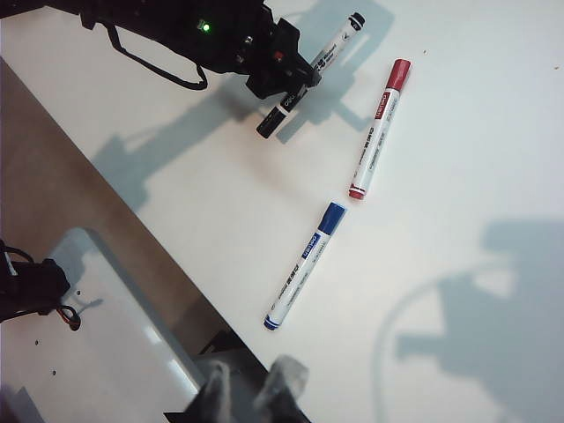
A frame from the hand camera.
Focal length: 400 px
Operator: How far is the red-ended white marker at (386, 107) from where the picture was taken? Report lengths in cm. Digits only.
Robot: 39.6
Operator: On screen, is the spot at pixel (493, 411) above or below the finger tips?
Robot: below
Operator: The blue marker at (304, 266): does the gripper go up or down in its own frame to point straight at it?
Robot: down
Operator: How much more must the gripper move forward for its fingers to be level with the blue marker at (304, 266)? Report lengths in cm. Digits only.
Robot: 25.3
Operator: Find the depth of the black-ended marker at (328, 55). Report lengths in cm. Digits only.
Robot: 38.0
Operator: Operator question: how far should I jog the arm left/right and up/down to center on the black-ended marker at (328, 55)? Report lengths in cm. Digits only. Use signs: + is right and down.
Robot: [+4.1, -0.8]
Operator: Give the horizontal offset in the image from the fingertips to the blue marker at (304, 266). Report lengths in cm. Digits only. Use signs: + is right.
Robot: +2.1
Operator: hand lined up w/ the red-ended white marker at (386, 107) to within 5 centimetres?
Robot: nope
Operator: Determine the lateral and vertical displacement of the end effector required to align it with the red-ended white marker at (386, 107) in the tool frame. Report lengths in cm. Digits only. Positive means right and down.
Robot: [+10.0, +3.9]
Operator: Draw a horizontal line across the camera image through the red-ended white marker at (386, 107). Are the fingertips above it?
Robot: nope
